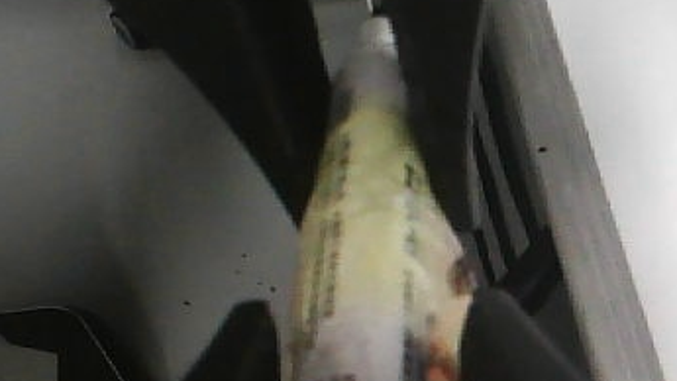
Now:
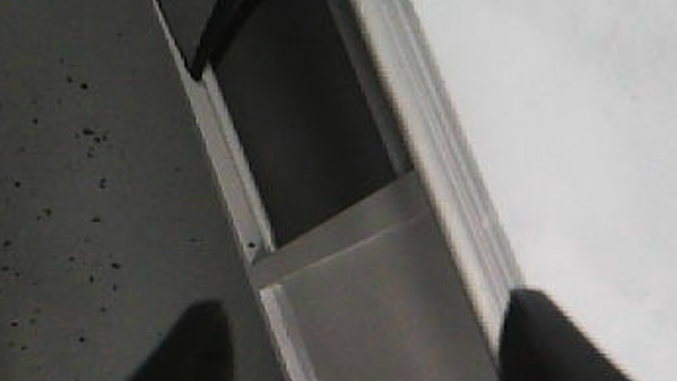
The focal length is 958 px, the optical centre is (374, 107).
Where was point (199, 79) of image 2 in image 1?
out of view
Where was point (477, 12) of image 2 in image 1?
out of view
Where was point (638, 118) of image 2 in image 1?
out of view
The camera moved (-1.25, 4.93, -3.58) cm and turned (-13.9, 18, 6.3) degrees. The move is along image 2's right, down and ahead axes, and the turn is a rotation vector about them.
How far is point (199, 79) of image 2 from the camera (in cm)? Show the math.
In image 1: out of view, so can't triangulate
Depth by eye ≈ 69.3 cm
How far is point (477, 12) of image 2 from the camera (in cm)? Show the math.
In image 1: out of view, so can't triangulate
Depth by eye ≈ 31.0 cm
